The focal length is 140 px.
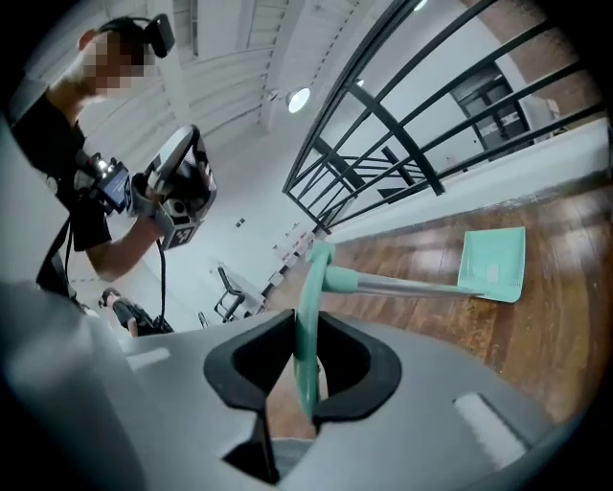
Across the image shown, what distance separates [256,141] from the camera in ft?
10.251

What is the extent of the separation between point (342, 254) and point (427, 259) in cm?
92.4

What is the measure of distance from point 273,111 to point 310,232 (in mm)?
3012

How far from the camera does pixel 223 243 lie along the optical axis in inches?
109.49

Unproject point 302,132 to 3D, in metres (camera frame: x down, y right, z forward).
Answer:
(-3.119, -0.141, 3.557)

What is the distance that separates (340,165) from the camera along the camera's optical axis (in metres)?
2.315

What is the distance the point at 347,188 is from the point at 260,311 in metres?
2.558

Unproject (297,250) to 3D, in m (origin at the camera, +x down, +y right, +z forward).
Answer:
(0.179, -0.207, 3.068)

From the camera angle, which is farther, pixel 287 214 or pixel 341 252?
pixel 287 214

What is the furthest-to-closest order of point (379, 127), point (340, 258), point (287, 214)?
1. point (379, 127)
2. point (287, 214)
3. point (340, 258)

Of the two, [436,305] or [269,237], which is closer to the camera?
[436,305]

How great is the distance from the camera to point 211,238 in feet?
8.885

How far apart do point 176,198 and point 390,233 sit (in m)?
1.248

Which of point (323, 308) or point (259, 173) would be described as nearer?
point (323, 308)

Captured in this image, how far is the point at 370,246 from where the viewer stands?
1182 mm

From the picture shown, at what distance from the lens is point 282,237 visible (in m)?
3.135

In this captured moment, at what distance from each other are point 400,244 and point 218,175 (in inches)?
141.49

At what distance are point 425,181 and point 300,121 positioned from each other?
14.482 ft

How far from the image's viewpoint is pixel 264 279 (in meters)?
2.906

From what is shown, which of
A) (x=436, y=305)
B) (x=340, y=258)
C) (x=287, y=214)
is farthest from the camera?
(x=287, y=214)

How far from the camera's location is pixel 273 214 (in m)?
3.157

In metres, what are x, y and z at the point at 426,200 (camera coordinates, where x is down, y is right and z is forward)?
(-0.268, 0.774, 0.764)

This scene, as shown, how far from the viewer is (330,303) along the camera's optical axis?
103.4cm
